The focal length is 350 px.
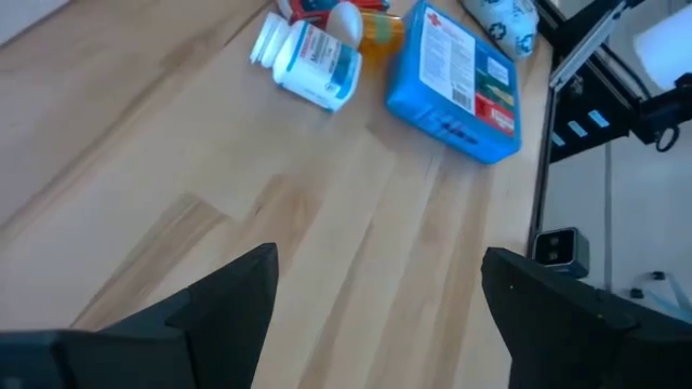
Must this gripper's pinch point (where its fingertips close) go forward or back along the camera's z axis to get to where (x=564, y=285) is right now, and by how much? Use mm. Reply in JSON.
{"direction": "back", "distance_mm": 33}

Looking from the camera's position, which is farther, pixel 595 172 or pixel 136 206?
pixel 595 172

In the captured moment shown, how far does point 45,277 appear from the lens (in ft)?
0.607

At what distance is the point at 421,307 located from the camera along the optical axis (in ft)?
0.973

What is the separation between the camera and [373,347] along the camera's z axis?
265mm

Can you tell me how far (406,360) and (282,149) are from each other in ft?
0.633

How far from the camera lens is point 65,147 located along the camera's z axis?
20.6 centimetres

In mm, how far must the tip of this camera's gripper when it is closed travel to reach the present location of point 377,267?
182

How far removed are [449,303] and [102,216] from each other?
0.272 metres

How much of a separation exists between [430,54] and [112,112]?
0.278 meters

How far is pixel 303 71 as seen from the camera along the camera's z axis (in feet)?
0.877

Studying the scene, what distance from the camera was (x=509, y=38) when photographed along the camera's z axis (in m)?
0.490

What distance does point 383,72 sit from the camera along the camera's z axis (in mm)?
360

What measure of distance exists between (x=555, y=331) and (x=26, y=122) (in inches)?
10.75

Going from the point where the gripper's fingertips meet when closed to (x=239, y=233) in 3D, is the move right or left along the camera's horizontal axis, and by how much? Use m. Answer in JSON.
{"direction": "left", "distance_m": 0.086}

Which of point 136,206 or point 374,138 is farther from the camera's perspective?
point 374,138

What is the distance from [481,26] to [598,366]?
0.544 metres

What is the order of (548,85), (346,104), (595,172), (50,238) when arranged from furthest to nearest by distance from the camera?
(595,172) → (548,85) → (346,104) → (50,238)

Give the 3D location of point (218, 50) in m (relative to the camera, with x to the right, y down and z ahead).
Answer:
(-0.103, -0.116, 0.275)

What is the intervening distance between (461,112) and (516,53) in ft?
0.784

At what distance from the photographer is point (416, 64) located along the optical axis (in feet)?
1.095

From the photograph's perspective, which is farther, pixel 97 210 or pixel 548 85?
pixel 548 85

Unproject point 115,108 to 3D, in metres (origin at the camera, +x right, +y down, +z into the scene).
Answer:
(-0.153, -0.058, 0.226)

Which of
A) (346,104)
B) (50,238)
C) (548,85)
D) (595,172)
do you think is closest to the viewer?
(50,238)

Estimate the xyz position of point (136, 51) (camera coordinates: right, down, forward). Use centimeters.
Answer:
(-14.9, -10.2, 24.4)

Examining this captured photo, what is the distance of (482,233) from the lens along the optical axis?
1.184 ft

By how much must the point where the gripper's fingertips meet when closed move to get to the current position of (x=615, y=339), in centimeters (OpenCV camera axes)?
(3.6, 0.5, -5.0)
